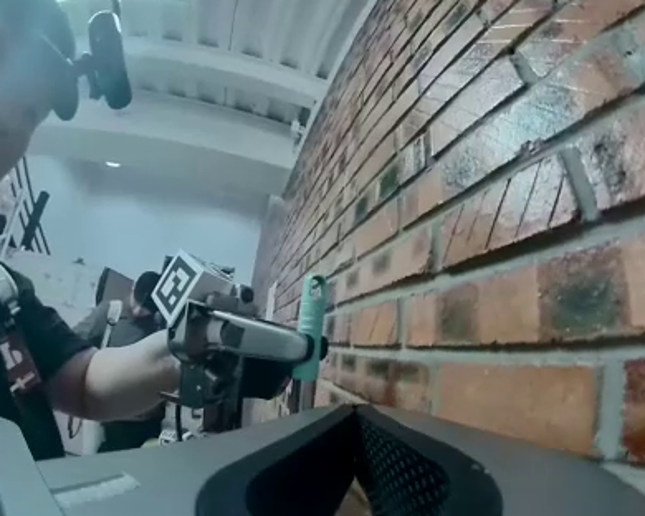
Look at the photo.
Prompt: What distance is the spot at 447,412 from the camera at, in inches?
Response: 5.9

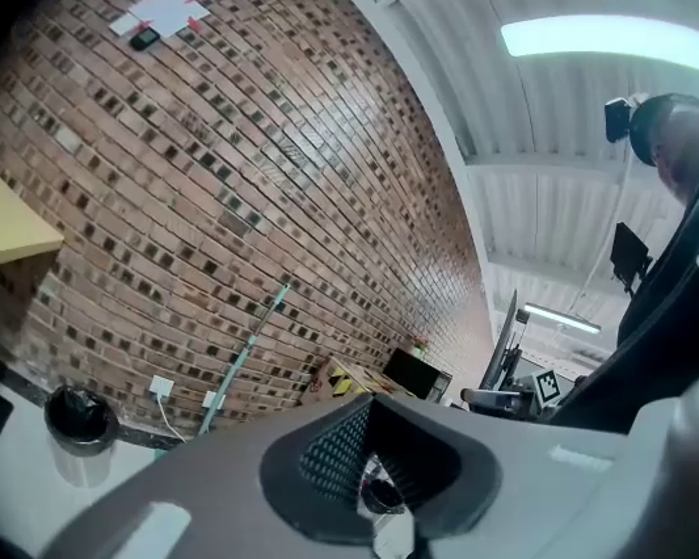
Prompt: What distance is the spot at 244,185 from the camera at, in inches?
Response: 26.9

